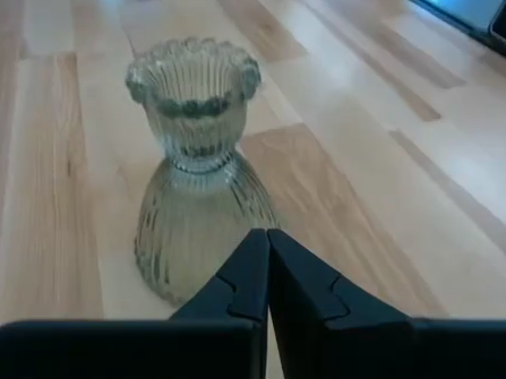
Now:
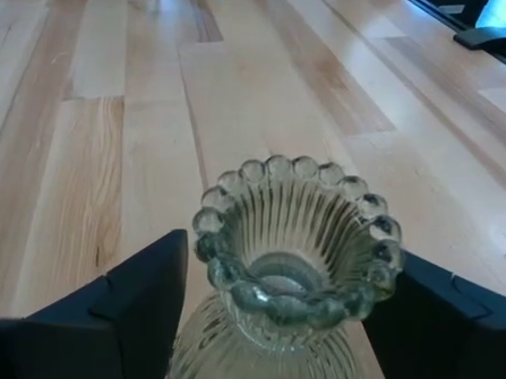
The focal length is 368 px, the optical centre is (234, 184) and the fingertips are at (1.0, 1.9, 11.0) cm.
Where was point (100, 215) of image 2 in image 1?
[67, 140]
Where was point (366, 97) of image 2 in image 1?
[286, 33]
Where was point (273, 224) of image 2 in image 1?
[181, 85]
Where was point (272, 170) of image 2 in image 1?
[172, 49]
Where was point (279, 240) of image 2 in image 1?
[188, 93]
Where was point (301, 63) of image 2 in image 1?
[233, 14]
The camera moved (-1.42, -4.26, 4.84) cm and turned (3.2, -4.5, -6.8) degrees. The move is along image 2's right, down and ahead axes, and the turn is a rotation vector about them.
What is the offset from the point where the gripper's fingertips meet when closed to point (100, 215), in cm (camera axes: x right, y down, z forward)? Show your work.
In image 1: (67, 140)
Lens distortion: small
Corrected for the turn = (67, 140) rotated by (-3.2, 4.5, 6.8) degrees = (106, 145)
Parallax in y = 145 − 215 = -70 px
Pixels from centre = 145 − 184 = -39 px
Depth = (focal length × move down − pixels from centre × move ahead) / parallax = (368 × (-4.26) − (-39) × 4.84) / (-70) = (-1567.68 − (-188.76)) / (-70) = -1378.92 / (-70) = 19.7 cm
Right of the camera = (x − centre x) × depth / focal length = (100 − 234) × 19.7 / 368 = -7.2 cm
Down from the camera = (y − centre y) × depth / focal length = (215 − 184) × 19.7 / 368 = 1.7 cm
Offset = (right, down, depth) − fingertips = (-7.2, 1.7, 19.7) − (1.0, 1.9, 11.0) = (-8.2, -0.2, 8.7) cm
Would closing now pinch that exact spot? no
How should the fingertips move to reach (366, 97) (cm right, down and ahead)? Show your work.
In image 1: (286, 33)
Lens distortion: small
Corrected for the turn = (286, 33) rotated by (-3.2, 4.5, 6.8) degrees = (331, 63)
Parallax in x = 331 − 366 = -35 px
Pixels from centre = 331 − 234 = 97 px
Depth = (focal length × move right − pixels from centre × move ahead) / parallax = (368 × (-1.42) − 97 × 4.84) / (-35) = (-522.56 − 469.48) / (-35) = -992.04 / (-35) = 28.3 cm
Right of the camera = (x − centre x) × depth / focal length = (366 − 234) × 28.3 / 368 = 10.2 cm
Down from the camera = (y − centre y) × depth / focal length = (97 − 184) × 28.3 / 368 = -6.7 cm
Offset = (right, down, depth) − fingertips = (10.2, -6.7, 28.3) − (1.0, 1.9, 11.0) = (9.2, -8.6, 17.3) cm
Would closing now pinch that exact spot? no
